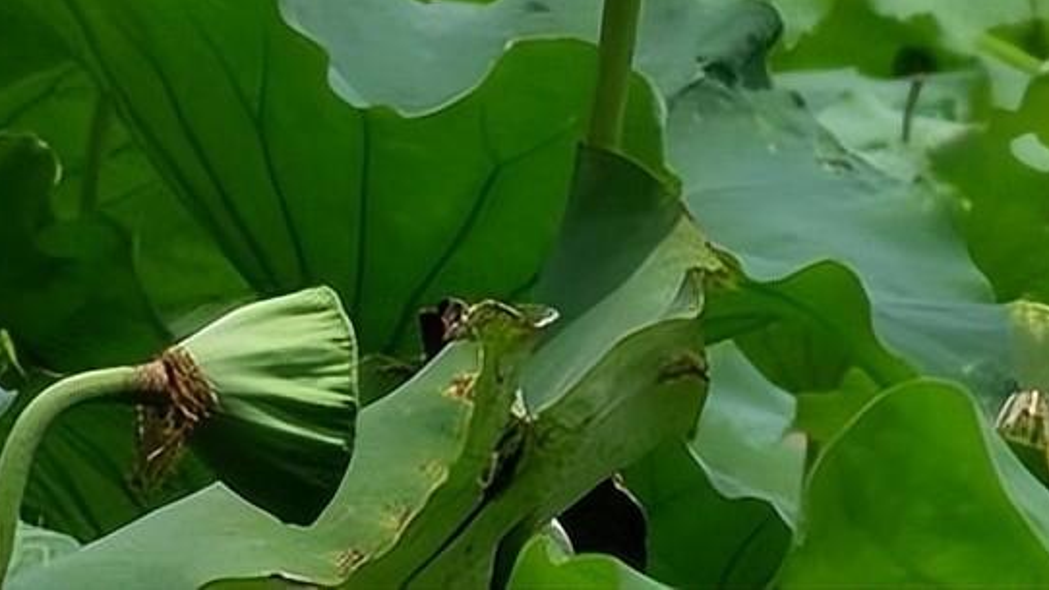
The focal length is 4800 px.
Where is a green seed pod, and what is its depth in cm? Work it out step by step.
Pixel: (258, 403)
Endpoints: (142, 463), (353, 353)
Apparent size = sqrt((353 - 142)^2 + (463 - 353)^2) = 238 px
Real size ≈ 5.5 cm
Depth = focal length * real size / apparent size = 4800 * 5.5 / 238 = 110.9 cm
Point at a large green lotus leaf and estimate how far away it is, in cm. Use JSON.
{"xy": [266, 101], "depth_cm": 140.5}
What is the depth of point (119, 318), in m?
1.42
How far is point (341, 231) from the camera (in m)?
1.41
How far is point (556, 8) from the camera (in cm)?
160.1
